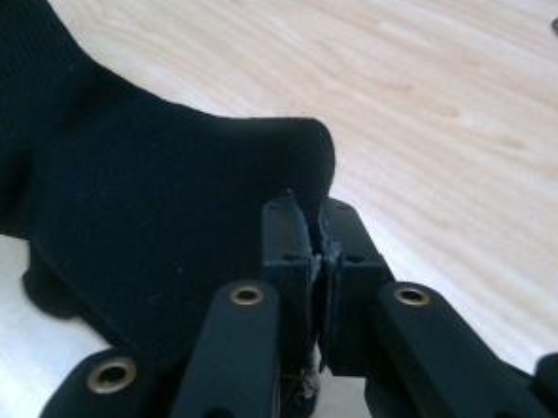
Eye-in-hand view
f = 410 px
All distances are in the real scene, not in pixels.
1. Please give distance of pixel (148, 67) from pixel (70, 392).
348 mm.
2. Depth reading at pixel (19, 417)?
198 mm.
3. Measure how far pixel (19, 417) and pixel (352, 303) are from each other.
205 mm.
